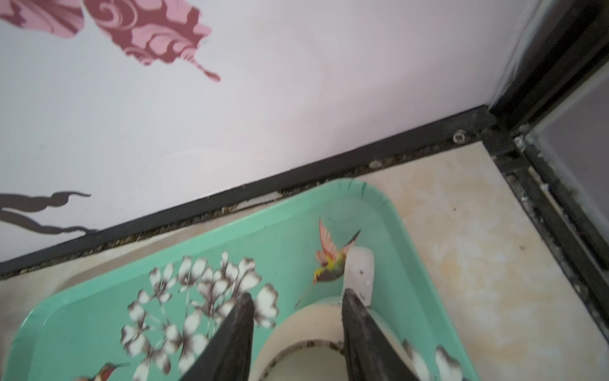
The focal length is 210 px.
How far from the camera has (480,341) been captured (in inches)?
5.77

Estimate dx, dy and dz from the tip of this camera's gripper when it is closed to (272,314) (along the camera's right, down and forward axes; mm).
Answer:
(-20, 61, 95)

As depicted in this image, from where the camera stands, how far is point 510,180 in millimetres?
196

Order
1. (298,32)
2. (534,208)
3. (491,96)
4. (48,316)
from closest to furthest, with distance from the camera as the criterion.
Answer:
(298,32) < (534,208) < (491,96) < (48,316)

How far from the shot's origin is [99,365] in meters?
0.220

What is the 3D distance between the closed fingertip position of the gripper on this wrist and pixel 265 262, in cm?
12.1

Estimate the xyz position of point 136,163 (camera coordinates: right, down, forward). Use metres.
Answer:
(-0.174, -0.017, 0.232)

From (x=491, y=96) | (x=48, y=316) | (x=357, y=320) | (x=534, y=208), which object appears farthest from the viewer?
(x=48, y=316)

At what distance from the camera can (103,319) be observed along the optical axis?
0.784 feet

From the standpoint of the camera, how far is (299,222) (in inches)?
8.40

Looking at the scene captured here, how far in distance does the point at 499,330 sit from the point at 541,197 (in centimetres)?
11.5

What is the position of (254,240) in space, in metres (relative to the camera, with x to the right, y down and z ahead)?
(-0.043, 0.058, 0.221)

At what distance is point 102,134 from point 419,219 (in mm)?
295

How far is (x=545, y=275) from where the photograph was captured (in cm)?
15.1

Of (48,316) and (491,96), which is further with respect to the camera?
(48,316)

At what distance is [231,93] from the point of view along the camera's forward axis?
181 millimetres

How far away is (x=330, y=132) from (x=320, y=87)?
5.3cm

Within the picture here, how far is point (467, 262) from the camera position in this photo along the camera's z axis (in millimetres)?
165

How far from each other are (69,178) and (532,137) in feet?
1.589

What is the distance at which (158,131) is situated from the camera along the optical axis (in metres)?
0.202

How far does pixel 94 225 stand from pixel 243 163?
258 mm

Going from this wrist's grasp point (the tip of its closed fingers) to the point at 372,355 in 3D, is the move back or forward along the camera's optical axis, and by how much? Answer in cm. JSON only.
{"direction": "back", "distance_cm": 3.4}

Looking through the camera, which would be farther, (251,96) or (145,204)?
(145,204)

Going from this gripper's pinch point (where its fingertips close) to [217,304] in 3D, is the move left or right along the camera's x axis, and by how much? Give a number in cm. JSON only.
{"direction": "left", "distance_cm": 7.5}

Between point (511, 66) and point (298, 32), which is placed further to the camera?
point (511, 66)

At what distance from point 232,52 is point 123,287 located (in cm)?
27.1

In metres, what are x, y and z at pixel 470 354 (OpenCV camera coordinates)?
(0.120, 0.111, 0.145)
